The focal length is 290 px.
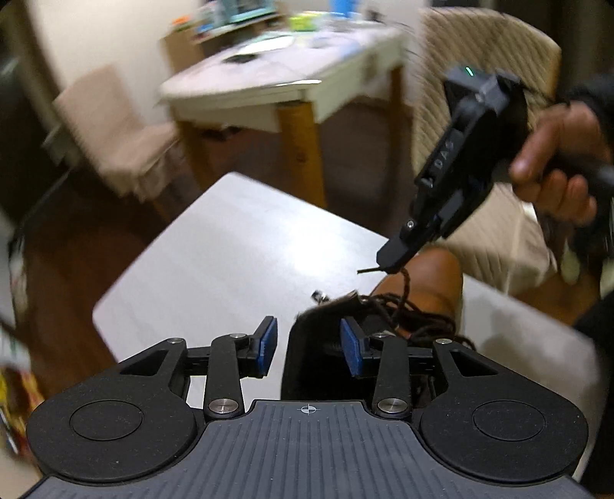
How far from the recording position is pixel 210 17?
1384mm

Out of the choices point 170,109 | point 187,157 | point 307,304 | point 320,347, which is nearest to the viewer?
point 320,347

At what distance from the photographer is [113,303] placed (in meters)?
0.392

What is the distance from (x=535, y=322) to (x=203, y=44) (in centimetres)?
206.1

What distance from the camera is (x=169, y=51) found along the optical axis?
4.550 feet

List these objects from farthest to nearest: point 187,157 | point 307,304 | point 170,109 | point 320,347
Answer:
point 187,157 > point 170,109 > point 307,304 > point 320,347

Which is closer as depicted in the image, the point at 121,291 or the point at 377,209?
the point at 121,291

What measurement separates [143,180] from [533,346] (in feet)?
4.651

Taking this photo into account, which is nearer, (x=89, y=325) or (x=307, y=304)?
(x=307, y=304)

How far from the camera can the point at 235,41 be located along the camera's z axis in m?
1.561

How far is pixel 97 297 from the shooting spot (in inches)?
48.01

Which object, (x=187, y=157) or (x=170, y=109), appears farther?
(x=187, y=157)

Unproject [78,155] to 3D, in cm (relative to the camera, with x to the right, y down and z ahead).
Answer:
(-234.5, -99.5, 209.7)

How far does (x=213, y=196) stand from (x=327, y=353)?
410 millimetres

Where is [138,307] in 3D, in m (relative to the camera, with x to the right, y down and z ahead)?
(-0.261, 0.084, 0.381)

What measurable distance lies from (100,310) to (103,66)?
1.531m

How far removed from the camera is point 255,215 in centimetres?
45.3

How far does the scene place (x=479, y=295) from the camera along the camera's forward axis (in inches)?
12.92

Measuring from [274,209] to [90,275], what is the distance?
1507 mm

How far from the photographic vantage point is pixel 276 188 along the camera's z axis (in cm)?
148.8

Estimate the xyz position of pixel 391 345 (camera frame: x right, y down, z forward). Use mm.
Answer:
(29, 32, 93)

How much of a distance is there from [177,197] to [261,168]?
0.536 metres

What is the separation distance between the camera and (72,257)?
1.446 metres
